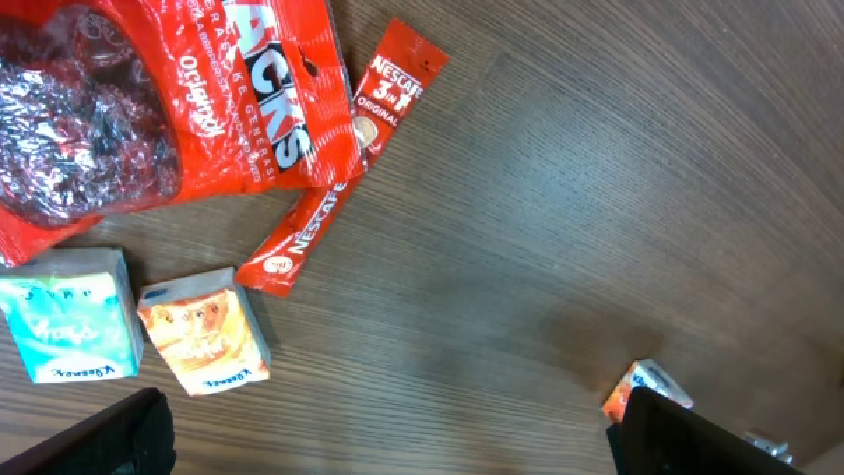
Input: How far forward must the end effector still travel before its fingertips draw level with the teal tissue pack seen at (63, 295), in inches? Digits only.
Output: 4.3
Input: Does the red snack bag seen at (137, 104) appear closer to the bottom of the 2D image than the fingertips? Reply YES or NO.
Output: NO
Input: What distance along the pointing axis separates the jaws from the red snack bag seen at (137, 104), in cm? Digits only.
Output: 10.0
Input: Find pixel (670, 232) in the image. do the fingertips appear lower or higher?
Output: lower
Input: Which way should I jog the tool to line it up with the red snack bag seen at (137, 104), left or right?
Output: left
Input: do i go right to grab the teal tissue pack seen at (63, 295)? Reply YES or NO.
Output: NO
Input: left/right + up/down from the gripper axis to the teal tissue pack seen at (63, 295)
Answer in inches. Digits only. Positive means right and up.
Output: -6.2, -1.5
